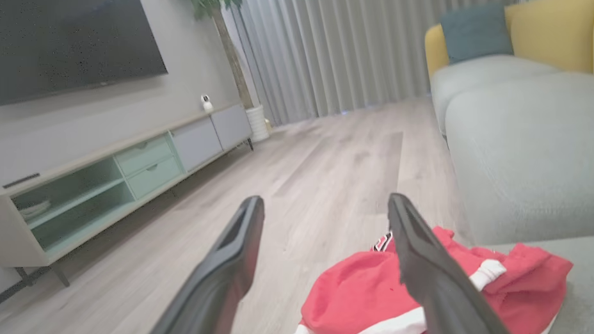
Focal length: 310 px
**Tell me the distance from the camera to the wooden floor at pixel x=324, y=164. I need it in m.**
It's roughly 2.12m from the lens.

